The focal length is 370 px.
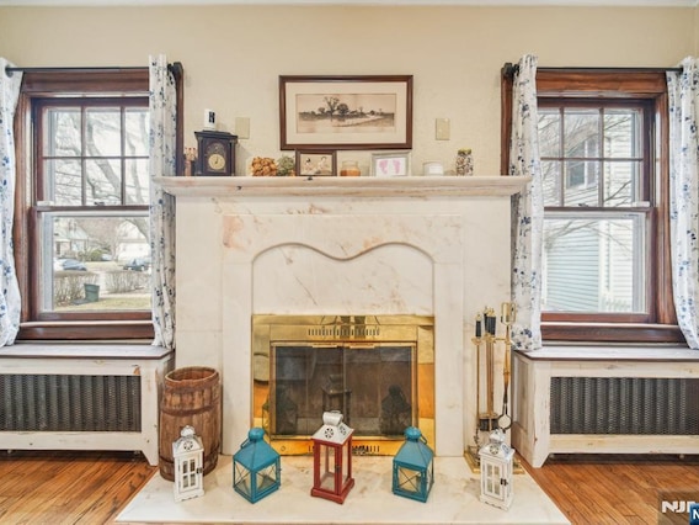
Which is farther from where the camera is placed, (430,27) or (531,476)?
(430,27)

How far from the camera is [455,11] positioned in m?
2.24

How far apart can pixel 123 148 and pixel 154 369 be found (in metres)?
1.42

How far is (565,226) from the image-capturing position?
2407 mm

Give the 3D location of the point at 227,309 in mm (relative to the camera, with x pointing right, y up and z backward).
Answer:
(-667, -258, -1990)

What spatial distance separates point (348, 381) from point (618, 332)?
5.52 ft

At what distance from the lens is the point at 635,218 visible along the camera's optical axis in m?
2.40

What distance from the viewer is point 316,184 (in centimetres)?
193

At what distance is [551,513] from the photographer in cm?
159

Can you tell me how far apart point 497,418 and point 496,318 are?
19.8 inches

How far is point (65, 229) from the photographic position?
235 centimetres

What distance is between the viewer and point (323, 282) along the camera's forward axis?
2.01 m

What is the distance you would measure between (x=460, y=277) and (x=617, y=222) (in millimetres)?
1244

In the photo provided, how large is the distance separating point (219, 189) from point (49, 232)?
4.28ft

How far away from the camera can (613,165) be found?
2.41 metres

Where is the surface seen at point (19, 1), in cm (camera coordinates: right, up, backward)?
(-202, 159, -221)

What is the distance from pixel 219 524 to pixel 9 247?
78.3 inches

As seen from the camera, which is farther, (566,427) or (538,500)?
(566,427)

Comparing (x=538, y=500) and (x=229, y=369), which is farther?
(x=229, y=369)

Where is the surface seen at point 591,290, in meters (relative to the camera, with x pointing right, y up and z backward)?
(1.56, -0.18, -2.41)

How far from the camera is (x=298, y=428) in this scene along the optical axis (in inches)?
78.6
